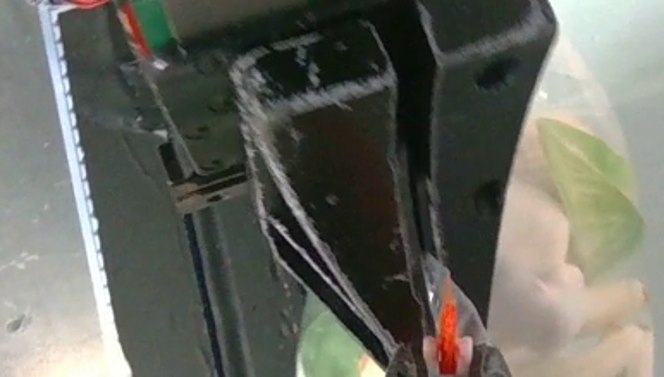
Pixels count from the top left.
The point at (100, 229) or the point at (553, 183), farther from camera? point at (100, 229)
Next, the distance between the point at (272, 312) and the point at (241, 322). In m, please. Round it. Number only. 0.02
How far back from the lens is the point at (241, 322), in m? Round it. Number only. 0.43
